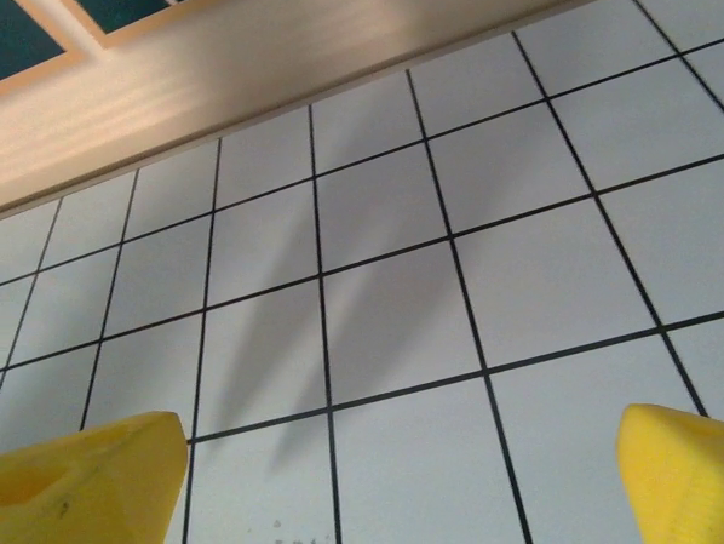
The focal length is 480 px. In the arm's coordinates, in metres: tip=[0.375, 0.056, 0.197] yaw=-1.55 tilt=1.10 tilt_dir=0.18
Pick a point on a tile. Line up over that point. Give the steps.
Tile: pixel (424, 477)
Where the gripper would land: (509, 528)
Offset right in the image ≈ -0.042 m
Offset up in the image ≈ 0.027 m
Image right, in the arm's axes = (cos(yaw), sin(yaw)) = (cos(-1.55), sin(-1.55)) = (0.021, -1.000)
Image up, in the arm's axes = (-sin(yaw), cos(yaw)) = (1.000, 0.021)
Move = offset right × image right + offset up × image up = -0.042 × (0.021, -1.000) + 0.027 × (1.000, 0.021) = (0.026, 0.043) m
New position = tip + move = (0.375, 0.056) + (0.026, 0.043) = (0.401, 0.099) m
Length of the move = √(0.026² + 0.043²) = 0.050 m
Lined up already (within 0.02 m)? 0.050 ≥ 0.02, so no
